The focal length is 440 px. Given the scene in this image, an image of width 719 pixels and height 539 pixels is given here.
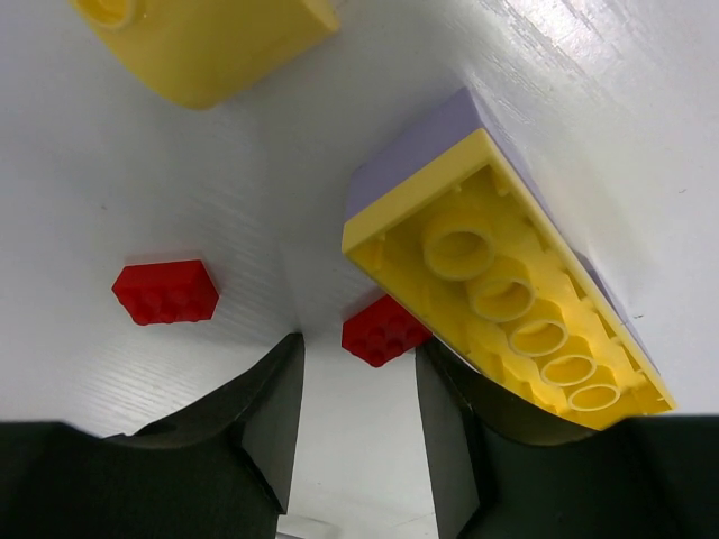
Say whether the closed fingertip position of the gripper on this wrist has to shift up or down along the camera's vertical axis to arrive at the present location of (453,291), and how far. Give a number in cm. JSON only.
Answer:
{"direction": "up", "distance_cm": 1.8}

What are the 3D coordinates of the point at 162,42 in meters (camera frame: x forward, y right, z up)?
(0.069, -0.033, 0.037)

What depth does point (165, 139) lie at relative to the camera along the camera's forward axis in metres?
0.100

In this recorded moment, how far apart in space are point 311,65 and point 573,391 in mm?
97

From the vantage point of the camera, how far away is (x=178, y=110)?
95 mm

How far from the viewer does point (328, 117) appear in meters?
0.096

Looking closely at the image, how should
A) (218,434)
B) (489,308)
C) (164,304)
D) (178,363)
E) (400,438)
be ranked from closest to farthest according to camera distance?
(218,434)
(489,308)
(164,304)
(178,363)
(400,438)

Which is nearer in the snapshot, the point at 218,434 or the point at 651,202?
the point at 218,434

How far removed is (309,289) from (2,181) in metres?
0.081

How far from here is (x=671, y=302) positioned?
133 mm

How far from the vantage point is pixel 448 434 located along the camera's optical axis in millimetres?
92

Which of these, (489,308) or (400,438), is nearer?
(489,308)

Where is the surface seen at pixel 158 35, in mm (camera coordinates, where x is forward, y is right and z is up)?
(68, -33, 38)

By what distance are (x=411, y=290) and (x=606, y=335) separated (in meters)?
0.048

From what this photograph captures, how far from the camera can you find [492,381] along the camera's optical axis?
98 mm

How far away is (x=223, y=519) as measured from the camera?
6.4cm

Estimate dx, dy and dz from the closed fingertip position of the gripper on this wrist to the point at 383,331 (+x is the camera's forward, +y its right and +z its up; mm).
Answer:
(-15, 8, 4)

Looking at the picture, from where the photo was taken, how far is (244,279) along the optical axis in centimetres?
12.9

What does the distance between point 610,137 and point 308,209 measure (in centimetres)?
7.2

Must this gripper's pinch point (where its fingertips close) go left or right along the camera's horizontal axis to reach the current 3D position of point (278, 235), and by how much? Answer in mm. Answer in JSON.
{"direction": "left", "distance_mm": 21}

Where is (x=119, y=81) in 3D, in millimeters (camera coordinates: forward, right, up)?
(91, -52, 40)

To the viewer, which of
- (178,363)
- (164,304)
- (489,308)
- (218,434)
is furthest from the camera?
(178,363)

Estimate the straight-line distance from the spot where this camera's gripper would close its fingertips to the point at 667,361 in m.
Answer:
0.108

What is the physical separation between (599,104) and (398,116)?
1.67 inches

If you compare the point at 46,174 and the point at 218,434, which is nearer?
the point at 218,434

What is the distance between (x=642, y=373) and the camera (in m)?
0.107

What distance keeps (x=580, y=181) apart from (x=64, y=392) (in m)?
0.197
